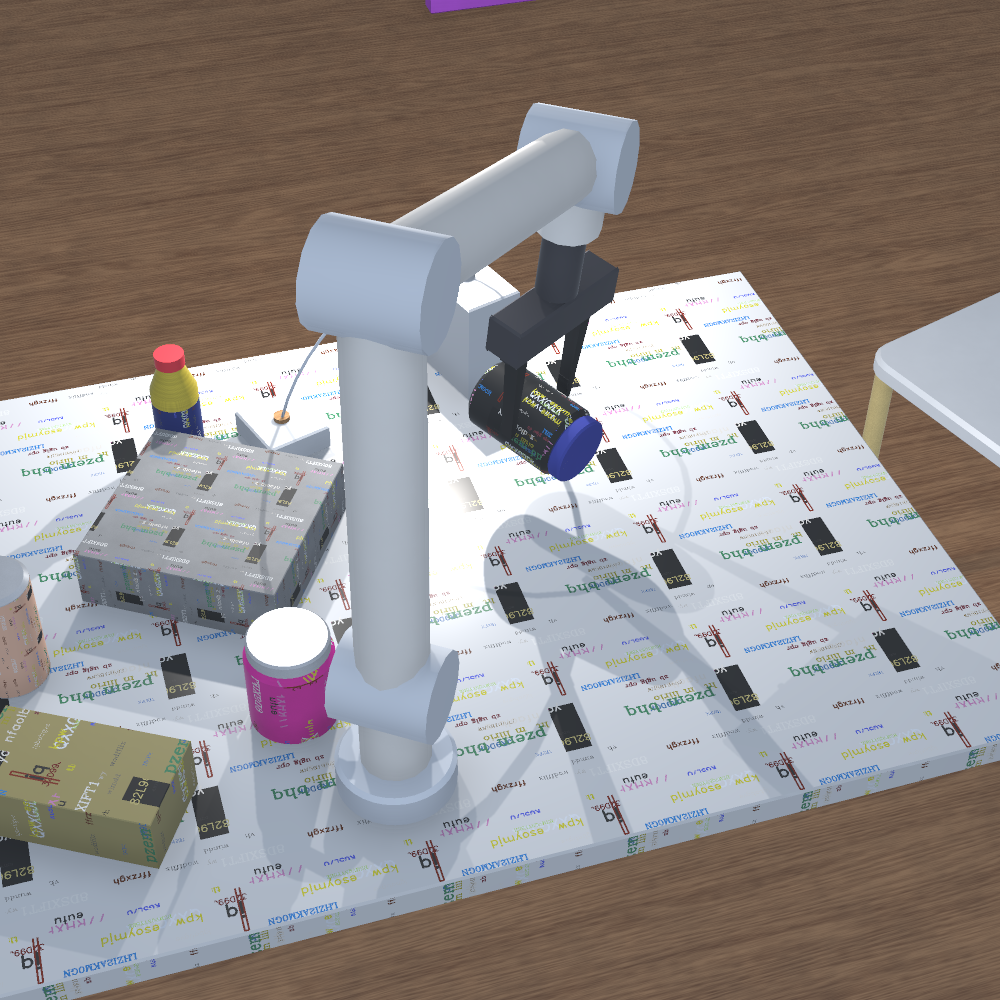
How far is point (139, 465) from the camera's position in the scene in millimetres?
1671

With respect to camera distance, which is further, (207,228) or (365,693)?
(207,228)

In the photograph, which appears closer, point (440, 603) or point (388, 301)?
point (388, 301)

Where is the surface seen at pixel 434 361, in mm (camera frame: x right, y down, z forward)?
(-73, -153, 1884)

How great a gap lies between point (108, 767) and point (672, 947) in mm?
993

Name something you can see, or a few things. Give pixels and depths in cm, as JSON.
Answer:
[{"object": "bottle", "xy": [175, 393], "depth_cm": 169.0}, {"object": "jar", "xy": [288, 674], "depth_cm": 142.9}]

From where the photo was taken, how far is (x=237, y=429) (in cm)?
180.3

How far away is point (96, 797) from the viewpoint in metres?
1.374

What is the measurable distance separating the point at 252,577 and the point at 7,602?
22.1cm

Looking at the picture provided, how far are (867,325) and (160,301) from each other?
131.5 centimetres

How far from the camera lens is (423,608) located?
1306mm

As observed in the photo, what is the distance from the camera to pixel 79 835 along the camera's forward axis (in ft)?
4.548

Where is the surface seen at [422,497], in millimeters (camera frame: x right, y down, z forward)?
(-56, -2, 1232)

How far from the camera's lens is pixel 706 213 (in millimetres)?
3425

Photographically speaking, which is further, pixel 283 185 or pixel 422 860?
pixel 283 185

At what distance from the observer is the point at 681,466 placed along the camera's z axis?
5.827 feet

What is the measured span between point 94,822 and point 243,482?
1.328 feet

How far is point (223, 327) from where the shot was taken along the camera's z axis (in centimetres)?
311.8
